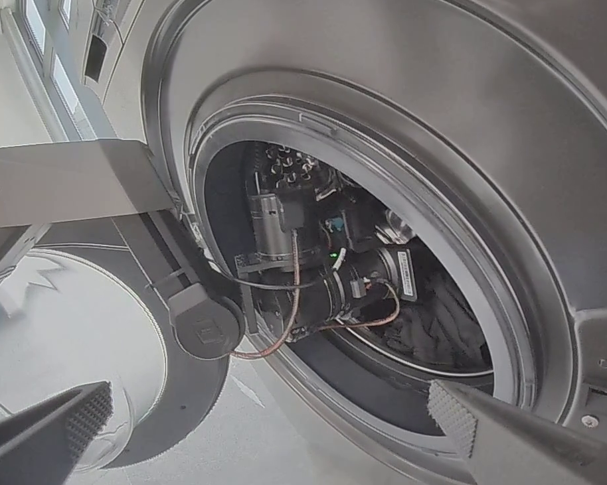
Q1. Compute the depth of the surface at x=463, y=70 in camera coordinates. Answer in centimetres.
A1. 9.2 centimetres from the camera.

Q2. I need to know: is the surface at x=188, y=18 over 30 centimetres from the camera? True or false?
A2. false

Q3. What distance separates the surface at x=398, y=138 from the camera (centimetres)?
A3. The depth is 13.1 centimetres.

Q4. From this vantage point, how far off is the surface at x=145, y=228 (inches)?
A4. It's 9.4 inches away.

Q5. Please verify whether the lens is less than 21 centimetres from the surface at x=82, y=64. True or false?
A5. false

